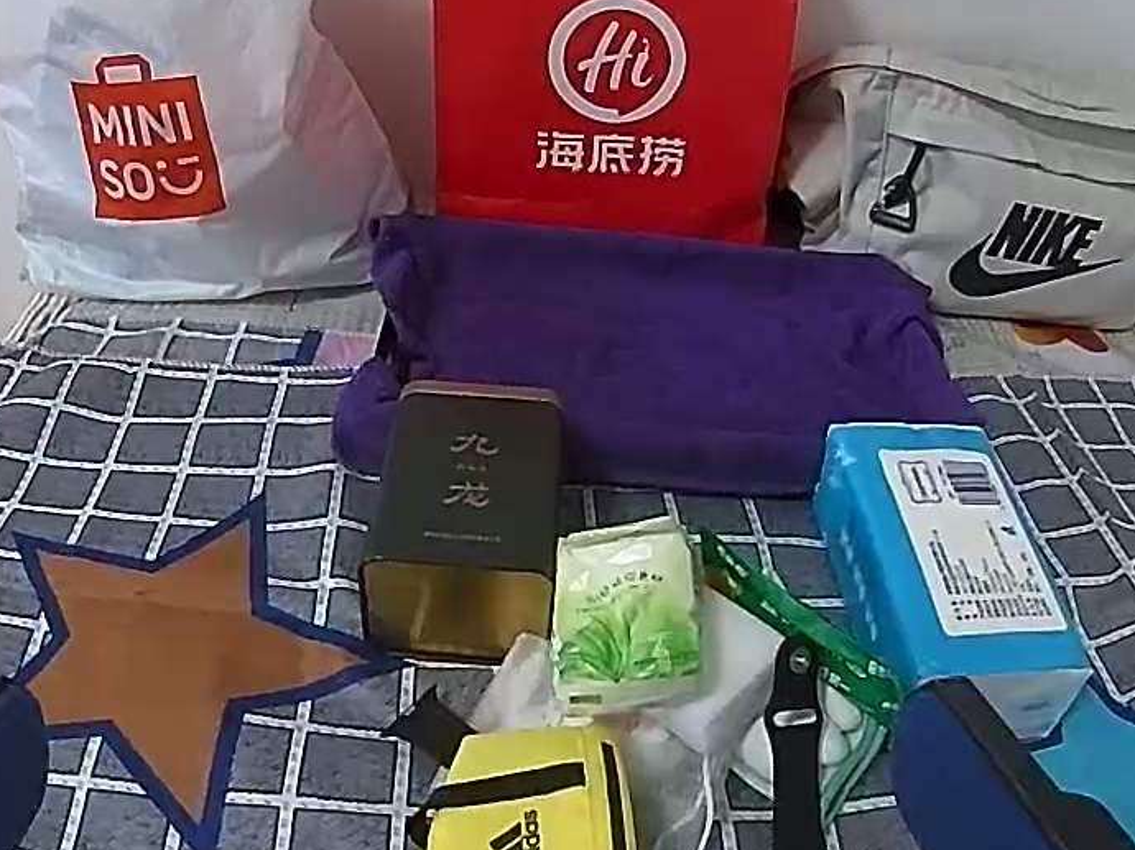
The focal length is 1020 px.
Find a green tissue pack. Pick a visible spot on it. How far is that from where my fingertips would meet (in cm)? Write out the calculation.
Where the fingertips would meet: pixel (471, 659), depth ≈ 13.1 cm
Green tissue pack: pixel (622, 610), depth ≈ 36.2 cm
Ahead = object depth − fingertip depth = 36.2 − 13.1 = 23.1 cm
Right of the fingertips ≈ 5.5 cm
Down from the fingertips ≈ 4.4 cm
Distance = √(ahead² + right² + down²) = √(23.1² + 5.5² + 4.4²) = 24.1 cm
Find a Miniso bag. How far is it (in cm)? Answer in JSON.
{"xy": [158, 74], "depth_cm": 51.4}
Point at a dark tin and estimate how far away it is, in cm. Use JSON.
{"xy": [466, 510], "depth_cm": 41.5}
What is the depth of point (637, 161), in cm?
63.7
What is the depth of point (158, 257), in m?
0.605
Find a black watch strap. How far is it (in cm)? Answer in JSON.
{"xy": [795, 757], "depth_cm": 35.7}
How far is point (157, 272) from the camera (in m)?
0.618
